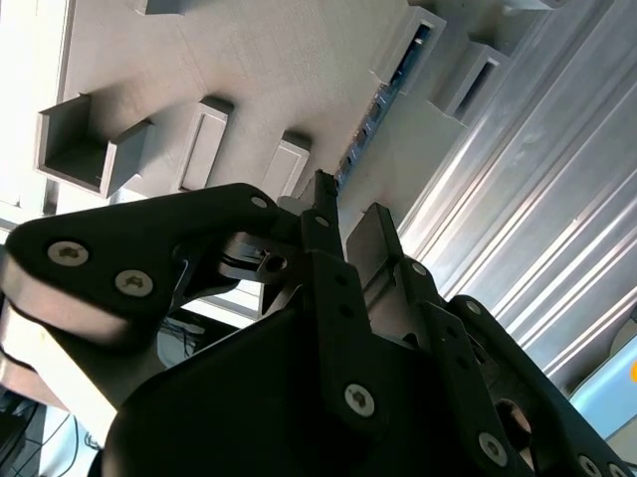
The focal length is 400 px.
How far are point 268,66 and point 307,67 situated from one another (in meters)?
0.020

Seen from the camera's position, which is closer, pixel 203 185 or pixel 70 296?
pixel 70 296

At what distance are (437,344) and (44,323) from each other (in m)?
0.079

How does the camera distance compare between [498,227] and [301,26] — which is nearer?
[301,26]

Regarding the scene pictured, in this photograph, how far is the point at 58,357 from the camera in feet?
0.223

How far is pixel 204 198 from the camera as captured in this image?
10.5 cm

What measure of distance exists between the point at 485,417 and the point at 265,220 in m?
0.071

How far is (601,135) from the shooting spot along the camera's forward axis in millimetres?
225

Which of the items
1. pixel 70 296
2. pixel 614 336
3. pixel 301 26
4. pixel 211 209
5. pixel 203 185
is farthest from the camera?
pixel 614 336

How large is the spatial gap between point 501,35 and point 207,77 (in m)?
0.152

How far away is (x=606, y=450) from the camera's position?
8.9 centimetres

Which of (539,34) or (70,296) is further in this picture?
(539,34)

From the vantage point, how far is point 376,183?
23.9 cm

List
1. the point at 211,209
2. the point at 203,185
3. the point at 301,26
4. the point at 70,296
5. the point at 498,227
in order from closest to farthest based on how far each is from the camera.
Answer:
the point at 70,296 → the point at 211,209 → the point at 301,26 → the point at 203,185 → the point at 498,227

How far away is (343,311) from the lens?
85mm

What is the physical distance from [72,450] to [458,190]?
6.595ft

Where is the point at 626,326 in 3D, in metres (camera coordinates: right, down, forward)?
(0.228, 0.067, 0.287)

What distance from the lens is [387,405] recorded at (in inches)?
2.71

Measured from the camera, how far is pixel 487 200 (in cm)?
24.7

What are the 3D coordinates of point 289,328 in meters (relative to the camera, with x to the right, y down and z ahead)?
(-0.006, 0.019, 0.083)

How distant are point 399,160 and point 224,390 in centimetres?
19.1

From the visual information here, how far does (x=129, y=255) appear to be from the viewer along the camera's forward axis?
77 millimetres

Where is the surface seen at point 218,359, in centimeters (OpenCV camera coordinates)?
(-1.7, 2.2, 6.9)
